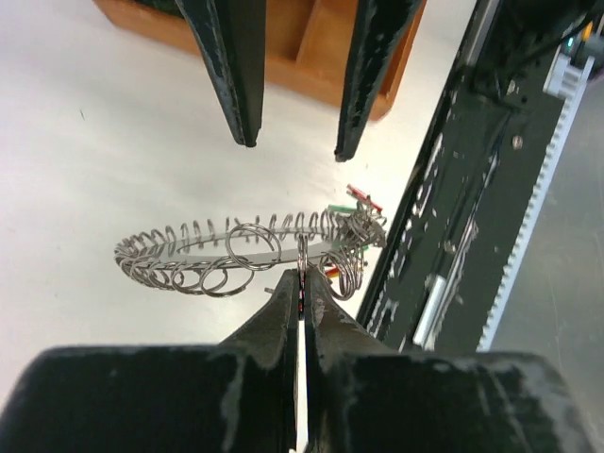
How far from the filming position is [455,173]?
36.4cm

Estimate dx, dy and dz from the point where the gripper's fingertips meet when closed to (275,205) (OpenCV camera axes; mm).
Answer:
(-29, -39, 200)

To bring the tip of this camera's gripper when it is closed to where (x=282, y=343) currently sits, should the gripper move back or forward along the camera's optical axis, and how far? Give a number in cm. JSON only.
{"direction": "back", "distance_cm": 7.4}

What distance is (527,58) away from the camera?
358 mm

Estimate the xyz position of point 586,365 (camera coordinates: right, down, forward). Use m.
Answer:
(0.290, 0.146, 0.379)

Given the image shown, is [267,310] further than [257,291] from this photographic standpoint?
No

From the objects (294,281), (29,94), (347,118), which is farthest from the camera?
(29,94)

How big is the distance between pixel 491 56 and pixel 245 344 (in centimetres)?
39.4

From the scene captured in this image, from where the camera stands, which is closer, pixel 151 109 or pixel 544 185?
pixel 151 109

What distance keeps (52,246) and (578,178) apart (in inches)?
20.36

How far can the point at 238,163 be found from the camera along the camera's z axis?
1.134 ft

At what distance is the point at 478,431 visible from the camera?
0.030m

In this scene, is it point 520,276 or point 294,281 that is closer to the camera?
point 294,281

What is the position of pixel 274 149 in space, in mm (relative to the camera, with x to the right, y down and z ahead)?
(-32, -72, 349)

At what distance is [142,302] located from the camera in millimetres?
339

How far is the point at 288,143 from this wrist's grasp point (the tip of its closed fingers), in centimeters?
22.3

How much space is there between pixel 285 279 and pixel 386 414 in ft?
0.322

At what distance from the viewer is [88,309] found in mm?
334

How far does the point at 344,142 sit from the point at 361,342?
0.053 m

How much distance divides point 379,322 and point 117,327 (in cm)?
24.7

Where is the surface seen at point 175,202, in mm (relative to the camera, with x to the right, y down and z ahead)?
(-123, -22, 340)

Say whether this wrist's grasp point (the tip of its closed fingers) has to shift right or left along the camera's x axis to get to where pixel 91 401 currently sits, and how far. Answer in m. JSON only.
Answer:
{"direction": "left", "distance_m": 0.016}

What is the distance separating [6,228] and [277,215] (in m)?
0.243

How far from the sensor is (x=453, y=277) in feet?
1.195

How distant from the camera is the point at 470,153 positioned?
1.196ft

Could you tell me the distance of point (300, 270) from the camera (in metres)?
0.139

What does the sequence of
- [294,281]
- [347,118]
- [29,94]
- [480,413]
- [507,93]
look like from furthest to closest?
[507,93] → [29,94] → [294,281] → [347,118] → [480,413]
